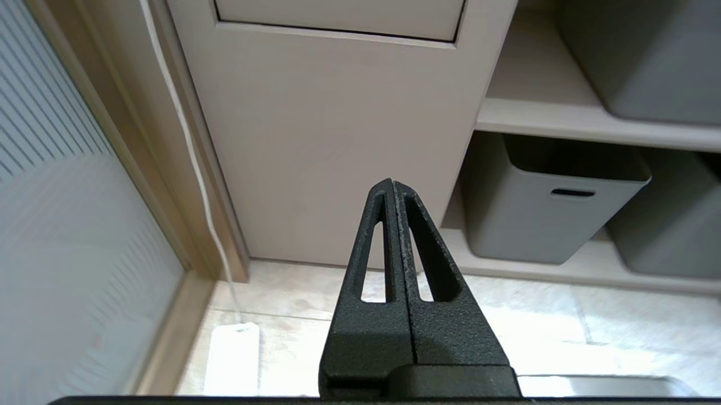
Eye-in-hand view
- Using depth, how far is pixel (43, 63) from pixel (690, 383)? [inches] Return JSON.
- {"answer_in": 45.8}
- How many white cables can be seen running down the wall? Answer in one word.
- One
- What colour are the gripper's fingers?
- The gripper's fingers are black.
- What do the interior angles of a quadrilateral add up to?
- The interior angles of a quadrilateral add up to 360 degrees.
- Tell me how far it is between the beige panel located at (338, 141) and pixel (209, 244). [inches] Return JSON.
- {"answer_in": 13.8}
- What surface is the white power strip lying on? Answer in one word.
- Floor
